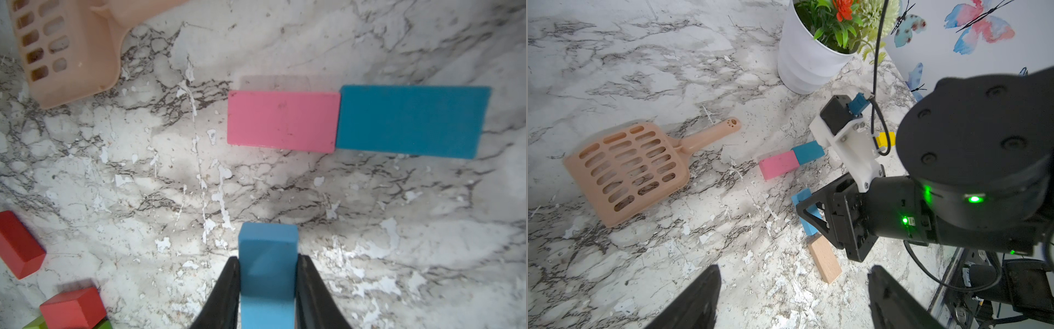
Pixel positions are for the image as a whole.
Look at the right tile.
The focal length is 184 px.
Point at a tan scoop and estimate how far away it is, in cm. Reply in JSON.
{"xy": [634, 167], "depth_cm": 20.6}
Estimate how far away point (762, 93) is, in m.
0.336
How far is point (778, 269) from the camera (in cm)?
26.0
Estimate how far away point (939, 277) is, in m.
0.389
